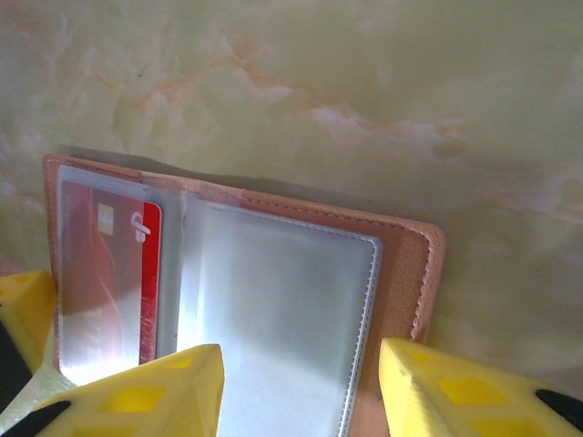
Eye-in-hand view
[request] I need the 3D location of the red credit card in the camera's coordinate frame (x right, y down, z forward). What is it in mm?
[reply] -70, 5, 134
